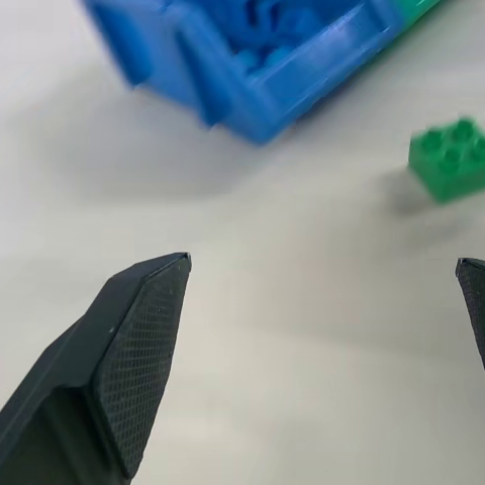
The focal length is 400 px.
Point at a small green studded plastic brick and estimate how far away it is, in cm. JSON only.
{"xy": [459, 161], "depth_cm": 17.8}
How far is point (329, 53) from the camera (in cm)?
20.9
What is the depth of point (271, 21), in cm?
25.7
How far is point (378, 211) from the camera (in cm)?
19.0
